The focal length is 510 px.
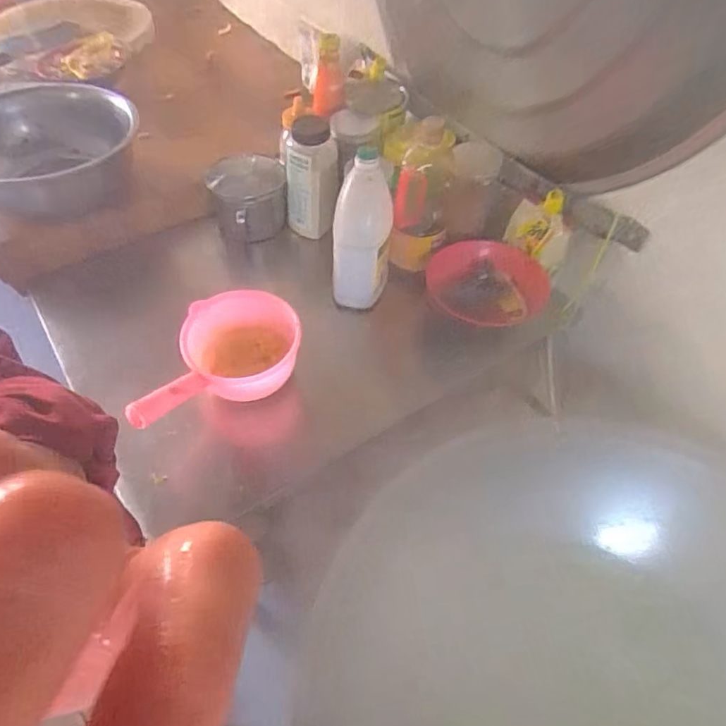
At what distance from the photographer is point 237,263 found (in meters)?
1.019

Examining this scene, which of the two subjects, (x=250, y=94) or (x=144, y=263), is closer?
(x=144, y=263)

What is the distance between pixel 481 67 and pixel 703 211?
39.0 centimetres

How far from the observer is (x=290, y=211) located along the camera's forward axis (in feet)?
3.079

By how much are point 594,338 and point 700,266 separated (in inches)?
7.53

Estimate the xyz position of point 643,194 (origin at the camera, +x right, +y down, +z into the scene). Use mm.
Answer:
(378, -226, 741)

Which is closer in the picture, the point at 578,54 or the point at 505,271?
the point at 578,54

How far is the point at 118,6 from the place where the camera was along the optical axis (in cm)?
139.4

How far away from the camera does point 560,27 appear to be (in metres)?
0.688

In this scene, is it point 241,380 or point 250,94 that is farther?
point 250,94

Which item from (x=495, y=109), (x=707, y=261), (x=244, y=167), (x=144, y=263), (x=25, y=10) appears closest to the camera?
(x=707, y=261)

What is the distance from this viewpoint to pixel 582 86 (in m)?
0.725

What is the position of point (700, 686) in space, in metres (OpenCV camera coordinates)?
(0.496, 0.486, 0.764)

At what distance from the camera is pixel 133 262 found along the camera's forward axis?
3.427 feet

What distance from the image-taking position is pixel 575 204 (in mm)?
815

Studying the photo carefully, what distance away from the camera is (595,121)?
29.48 inches

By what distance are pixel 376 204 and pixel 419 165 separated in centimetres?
10.0

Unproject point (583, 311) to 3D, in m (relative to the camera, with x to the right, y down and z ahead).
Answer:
(0.360, -0.079, 0.879)

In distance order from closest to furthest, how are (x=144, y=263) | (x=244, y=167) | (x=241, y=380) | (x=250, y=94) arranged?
(x=241, y=380)
(x=244, y=167)
(x=144, y=263)
(x=250, y=94)

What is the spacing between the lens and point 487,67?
825 millimetres

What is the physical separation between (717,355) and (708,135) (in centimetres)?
35.3

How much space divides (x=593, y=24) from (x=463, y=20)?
228 millimetres

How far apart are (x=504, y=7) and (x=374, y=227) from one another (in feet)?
1.077
